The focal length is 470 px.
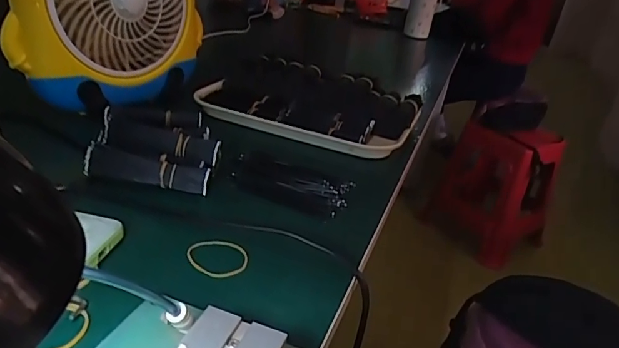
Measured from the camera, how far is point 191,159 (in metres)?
0.48

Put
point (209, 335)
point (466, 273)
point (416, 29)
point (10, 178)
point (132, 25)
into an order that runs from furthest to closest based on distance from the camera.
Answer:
point (466, 273) → point (416, 29) → point (132, 25) → point (209, 335) → point (10, 178)

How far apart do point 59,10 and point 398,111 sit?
0.44m

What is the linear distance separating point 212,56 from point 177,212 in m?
0.41

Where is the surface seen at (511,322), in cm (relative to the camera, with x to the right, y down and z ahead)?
(31.3, 23.0, 72.4)

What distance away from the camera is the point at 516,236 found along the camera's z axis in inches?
68.10

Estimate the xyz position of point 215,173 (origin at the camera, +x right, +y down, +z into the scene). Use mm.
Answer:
(-100, 0, 495)

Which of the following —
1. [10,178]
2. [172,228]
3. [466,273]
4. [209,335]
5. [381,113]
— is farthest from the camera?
[466,273]

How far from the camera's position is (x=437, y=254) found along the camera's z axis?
1.87 meters

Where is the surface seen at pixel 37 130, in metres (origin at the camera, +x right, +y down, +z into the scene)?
(-0.313, -0.050, 0.538)

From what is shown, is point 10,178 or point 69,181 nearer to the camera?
point 10,178

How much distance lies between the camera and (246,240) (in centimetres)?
39.5

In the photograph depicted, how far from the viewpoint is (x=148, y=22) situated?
61.0 centimetres

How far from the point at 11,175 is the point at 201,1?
5.235ft

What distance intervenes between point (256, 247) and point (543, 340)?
534 millimetres

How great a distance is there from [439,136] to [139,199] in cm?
221.7

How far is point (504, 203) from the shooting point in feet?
5.43

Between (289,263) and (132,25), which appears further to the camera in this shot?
(132,25)

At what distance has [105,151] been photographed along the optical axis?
445 mm

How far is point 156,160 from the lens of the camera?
18.72 inches

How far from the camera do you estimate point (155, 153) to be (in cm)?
47.9

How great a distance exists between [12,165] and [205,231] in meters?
0.27

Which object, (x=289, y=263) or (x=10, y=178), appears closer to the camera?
(x=10, y=178)
